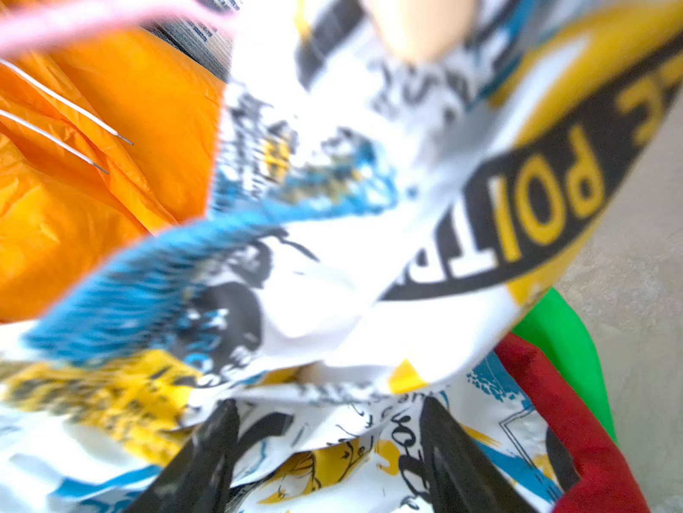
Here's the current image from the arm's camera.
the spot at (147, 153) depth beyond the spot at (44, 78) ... 10.5 cm.
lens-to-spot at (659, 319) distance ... 22.6 cm.
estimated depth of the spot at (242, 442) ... 9.9 cm.
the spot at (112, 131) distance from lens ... 34.5 cm.
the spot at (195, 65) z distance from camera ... 44.3 cm.
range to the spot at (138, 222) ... 39.3 cm.
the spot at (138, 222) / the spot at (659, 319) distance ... 55.6 cm.
